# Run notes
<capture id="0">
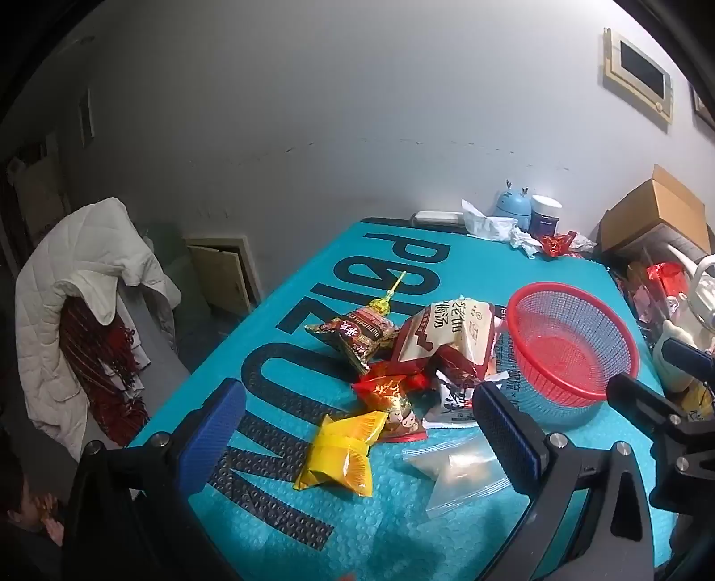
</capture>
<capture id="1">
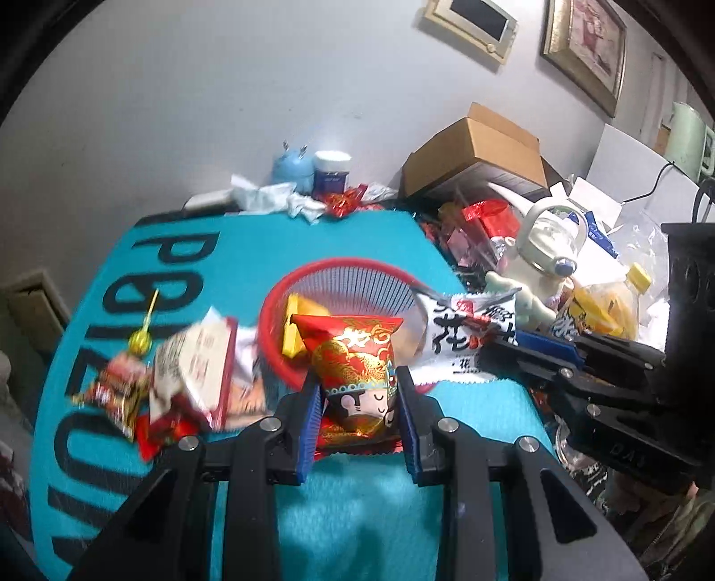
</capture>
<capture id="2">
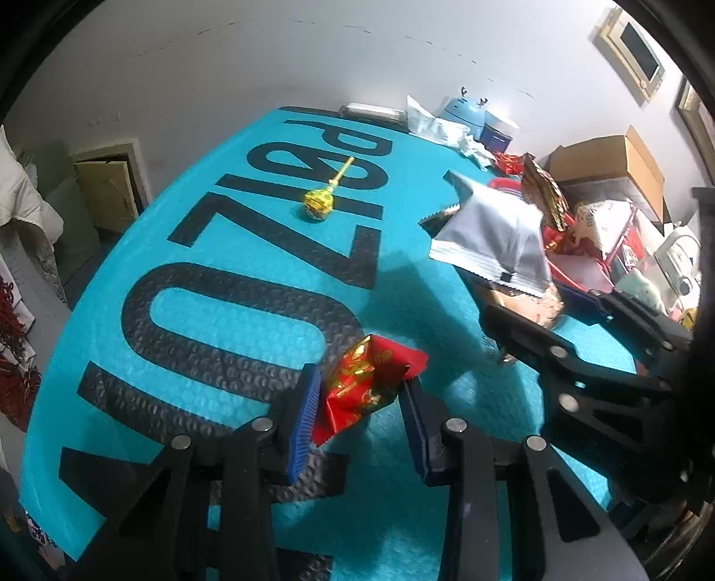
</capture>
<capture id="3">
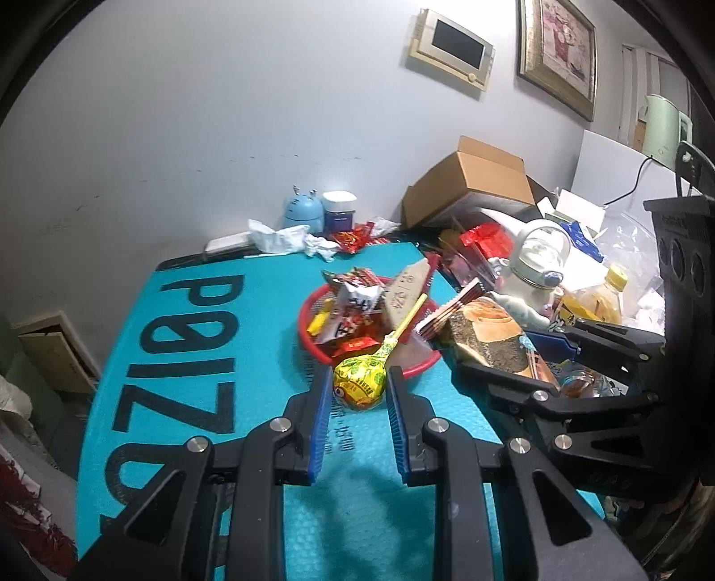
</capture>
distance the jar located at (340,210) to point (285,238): 13.3 cm.
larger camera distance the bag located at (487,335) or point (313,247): Point (313,247).
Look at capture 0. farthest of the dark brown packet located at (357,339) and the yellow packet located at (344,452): The dark brown packet.
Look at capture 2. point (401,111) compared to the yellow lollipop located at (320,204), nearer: The yellow lollipop located at (320,204).
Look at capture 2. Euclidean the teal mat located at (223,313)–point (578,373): 19.3 cm.
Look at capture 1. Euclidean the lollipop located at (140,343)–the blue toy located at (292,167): 38.7 cm.
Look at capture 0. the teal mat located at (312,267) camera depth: 45.4 cm.
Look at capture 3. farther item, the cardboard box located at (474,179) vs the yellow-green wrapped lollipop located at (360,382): The cardboard box.
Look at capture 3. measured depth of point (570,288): 30.8 cm.
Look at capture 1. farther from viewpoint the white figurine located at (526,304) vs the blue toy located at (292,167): The blue toy.
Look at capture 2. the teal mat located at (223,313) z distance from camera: 16.3 cm.
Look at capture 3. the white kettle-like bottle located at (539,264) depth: 30.2 cm.
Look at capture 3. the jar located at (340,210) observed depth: 56.2 cm.
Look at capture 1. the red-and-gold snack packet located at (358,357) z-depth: 10.0 cm.
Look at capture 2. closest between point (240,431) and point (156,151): Point (240,431).
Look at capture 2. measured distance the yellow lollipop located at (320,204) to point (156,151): 66.6 cm.
